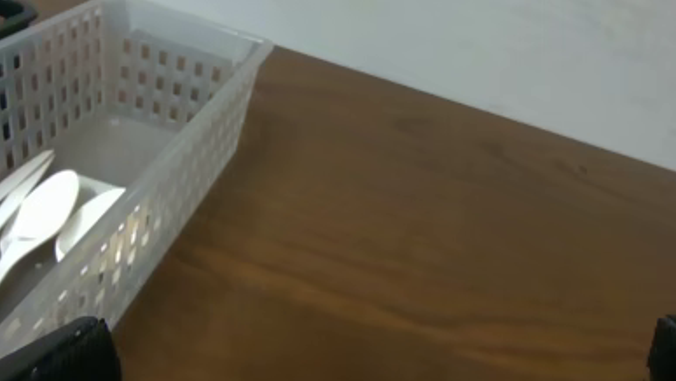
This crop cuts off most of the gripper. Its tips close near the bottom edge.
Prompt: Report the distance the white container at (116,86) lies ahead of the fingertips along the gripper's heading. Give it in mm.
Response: Approx. 326 millimetres

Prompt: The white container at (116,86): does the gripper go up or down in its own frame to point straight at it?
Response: Down

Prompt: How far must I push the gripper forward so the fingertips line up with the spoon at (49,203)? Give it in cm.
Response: Approx. 20.1 centimetres

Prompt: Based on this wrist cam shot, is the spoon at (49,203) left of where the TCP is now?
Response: Yes

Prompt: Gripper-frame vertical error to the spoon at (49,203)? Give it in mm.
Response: Down: 84 millimetres

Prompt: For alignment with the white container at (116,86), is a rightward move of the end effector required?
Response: No

